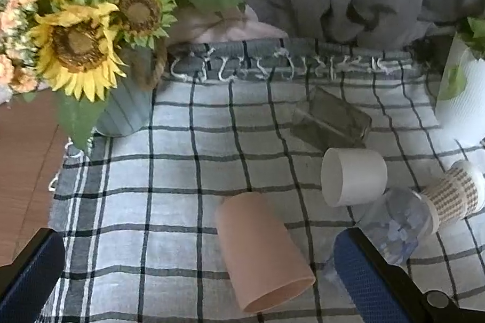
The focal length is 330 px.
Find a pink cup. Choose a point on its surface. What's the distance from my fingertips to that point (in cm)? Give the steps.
Where the fingertips would meet: at (198, 222), depth ~ 13.1 cm
Pink cup: at (269, 272), depth ~ 26.3 cm
Forward = object depth - fingertip depth = 26.3 - 13.1 = 13.2 cm
Right of the fingertips ~ 6.2 cm
Down from the fingertips ~ 8.3 cm
Total distance = sqrt(forward**2 + right**2 + down**2) = sqrt(13.2**2 + 6.2**2 + 8.3**2) = 16.8 cm
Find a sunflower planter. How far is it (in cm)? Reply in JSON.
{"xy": [82, 24], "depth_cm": 27.1}
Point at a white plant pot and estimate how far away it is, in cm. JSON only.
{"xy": [476, 94], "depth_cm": 34.8}
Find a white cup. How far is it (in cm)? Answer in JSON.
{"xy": [352, 174], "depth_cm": 33.3}
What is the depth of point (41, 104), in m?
0.562
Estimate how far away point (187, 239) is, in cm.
36.4
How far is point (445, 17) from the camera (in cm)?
47.6
